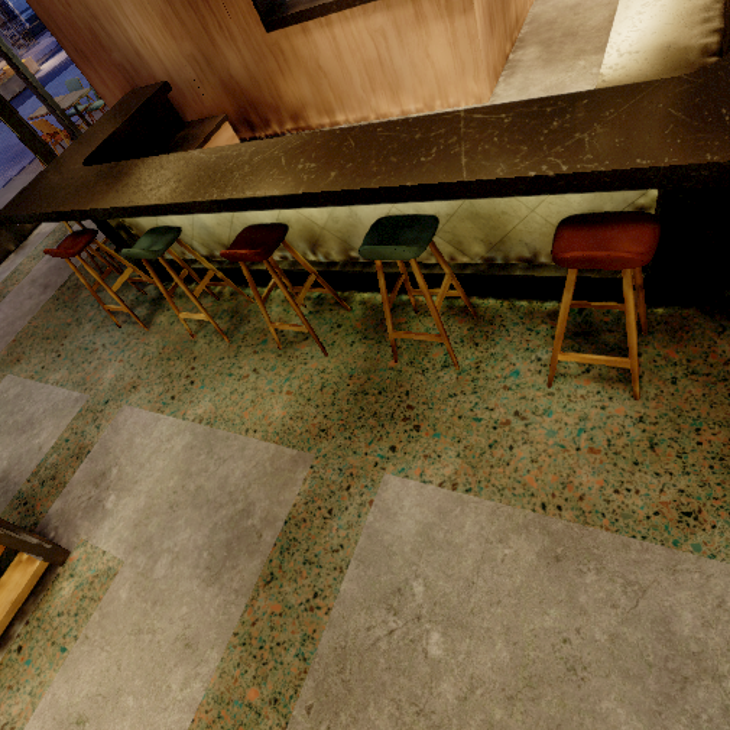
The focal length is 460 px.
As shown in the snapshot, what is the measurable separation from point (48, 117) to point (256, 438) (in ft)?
50.1

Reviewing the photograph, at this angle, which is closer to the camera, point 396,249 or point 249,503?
point 396,249

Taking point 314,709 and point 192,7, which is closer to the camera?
point 314,709

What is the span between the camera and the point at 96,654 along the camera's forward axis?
8.82ft

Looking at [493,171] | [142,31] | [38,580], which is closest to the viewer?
[493,171]

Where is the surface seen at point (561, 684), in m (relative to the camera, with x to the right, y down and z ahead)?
(0.81, 1.31, 1.87)

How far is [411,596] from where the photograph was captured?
2265 mm

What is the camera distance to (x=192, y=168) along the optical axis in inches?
127

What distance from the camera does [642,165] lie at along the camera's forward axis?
172 cm

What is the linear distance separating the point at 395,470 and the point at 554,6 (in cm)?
591

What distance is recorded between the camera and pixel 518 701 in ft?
6.19

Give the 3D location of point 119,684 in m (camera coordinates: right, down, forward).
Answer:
(-1.34, 1.75, 2.53)

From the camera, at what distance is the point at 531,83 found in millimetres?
4634

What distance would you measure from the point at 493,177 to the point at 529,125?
0.38m

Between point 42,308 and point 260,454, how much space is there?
4.15 meters

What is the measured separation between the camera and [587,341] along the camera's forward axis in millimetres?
2734

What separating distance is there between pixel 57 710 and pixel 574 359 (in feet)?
11.2

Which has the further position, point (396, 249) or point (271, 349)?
point (271, 349)

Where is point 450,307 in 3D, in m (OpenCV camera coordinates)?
(0.61, -0.41, 3.28)

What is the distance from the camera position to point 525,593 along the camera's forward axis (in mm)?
2101

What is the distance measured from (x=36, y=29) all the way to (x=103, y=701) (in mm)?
38291

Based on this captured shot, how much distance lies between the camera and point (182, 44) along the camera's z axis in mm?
5504

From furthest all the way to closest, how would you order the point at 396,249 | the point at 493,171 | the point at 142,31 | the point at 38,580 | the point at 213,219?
the point at 142,31, the point at 213,219, the point at 38,580, the point at 396,249, the point at 493,171
